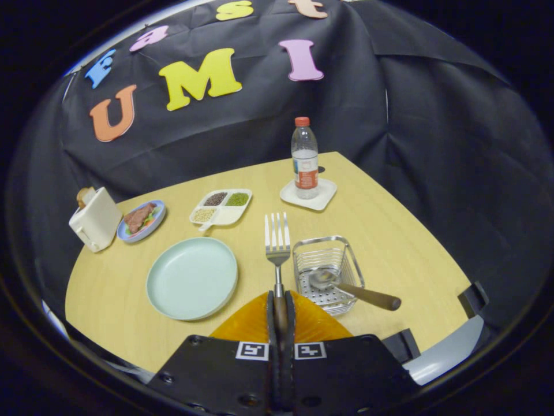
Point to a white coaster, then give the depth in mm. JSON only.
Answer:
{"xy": [313, 203], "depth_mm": 465}

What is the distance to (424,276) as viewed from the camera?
0.23 metres

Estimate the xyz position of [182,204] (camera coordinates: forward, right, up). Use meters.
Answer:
(0.578, -0.323, 0.017)

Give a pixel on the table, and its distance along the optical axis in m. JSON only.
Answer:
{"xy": [384, 231], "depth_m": 0.353}

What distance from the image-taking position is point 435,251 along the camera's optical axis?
0.27m

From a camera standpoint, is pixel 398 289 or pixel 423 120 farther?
pixel 423 120

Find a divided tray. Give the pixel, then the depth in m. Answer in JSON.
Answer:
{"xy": [221, 206], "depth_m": 0.504}

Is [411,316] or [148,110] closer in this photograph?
[411,316]

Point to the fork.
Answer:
(277, 243)

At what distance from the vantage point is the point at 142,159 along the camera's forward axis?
710mm

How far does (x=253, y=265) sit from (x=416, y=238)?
353 millimetres

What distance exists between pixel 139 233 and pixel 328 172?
2.127 ft

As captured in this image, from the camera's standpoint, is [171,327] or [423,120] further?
[423,120]

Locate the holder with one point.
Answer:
(303, 282)

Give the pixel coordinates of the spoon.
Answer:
(352, 288)

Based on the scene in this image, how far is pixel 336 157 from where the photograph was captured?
2.357 ft

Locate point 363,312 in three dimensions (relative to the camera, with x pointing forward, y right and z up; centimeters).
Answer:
(21.3, 12.7, -17.8)

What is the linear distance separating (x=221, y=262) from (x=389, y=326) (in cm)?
32.8

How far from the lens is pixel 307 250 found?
1.134 ft

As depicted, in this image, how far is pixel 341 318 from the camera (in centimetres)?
21.3

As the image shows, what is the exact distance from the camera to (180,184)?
72.8 centimetres

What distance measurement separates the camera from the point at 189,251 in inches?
14.72

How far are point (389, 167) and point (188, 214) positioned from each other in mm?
991
